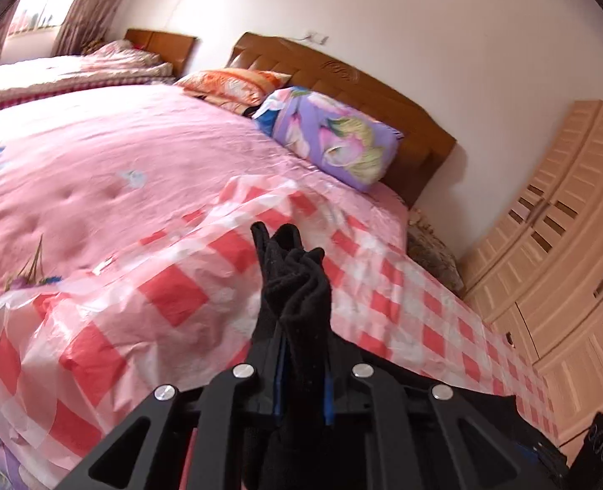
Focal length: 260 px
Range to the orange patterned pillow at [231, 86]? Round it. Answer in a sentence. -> It's about 1.25 m away.
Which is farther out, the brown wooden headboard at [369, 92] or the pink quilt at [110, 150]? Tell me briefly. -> The brown wooden headboard, I'd say.
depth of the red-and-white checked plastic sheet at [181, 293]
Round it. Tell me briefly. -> Somewhere near 0.25 m.
